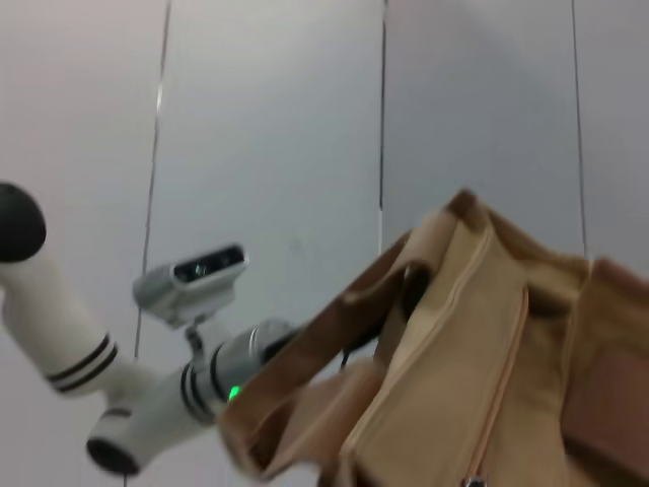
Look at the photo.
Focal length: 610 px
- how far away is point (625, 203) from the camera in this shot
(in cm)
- 70.6 cm
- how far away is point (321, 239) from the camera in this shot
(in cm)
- 98.8 cm
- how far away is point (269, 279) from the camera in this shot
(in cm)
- 93.4 cm
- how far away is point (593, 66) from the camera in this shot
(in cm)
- 76.2 cm
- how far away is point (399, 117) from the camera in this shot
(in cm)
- 105.6 cm
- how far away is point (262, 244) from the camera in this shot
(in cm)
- 93.5 cm
